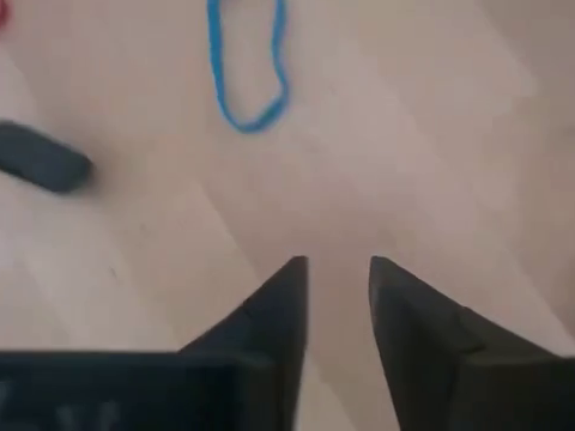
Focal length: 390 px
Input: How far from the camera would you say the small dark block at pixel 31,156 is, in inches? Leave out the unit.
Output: 6.8
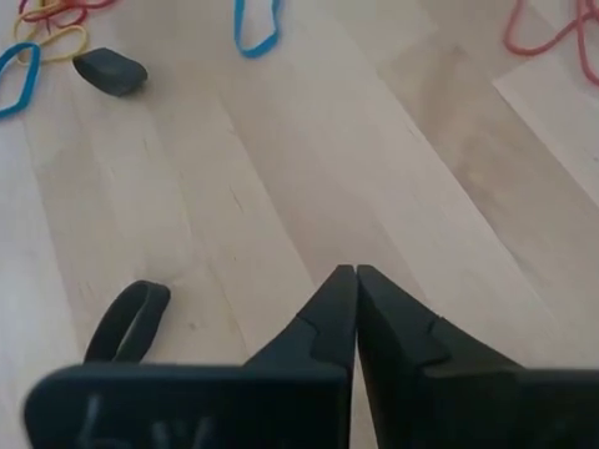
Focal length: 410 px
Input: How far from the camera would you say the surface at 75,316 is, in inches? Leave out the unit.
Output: 9.7
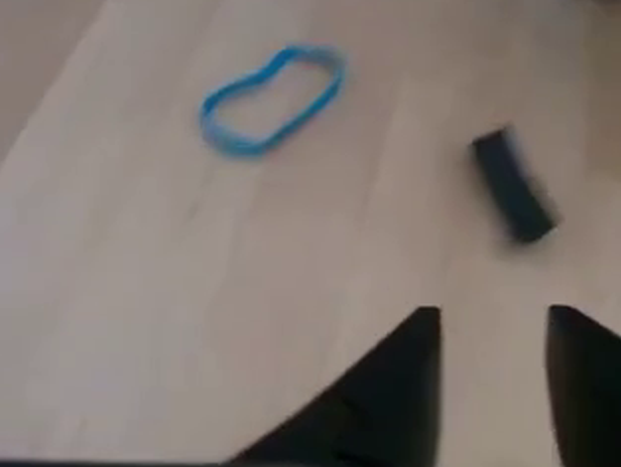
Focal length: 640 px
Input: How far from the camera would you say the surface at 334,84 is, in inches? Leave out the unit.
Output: 11.6
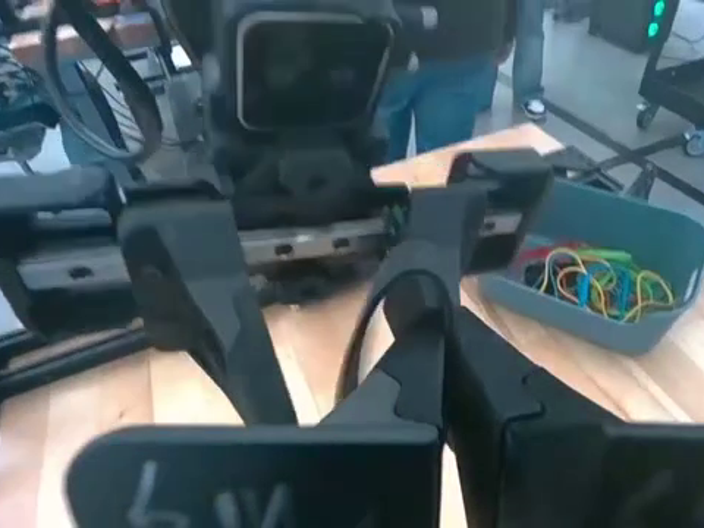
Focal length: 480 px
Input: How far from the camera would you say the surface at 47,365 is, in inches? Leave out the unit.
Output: 19.4
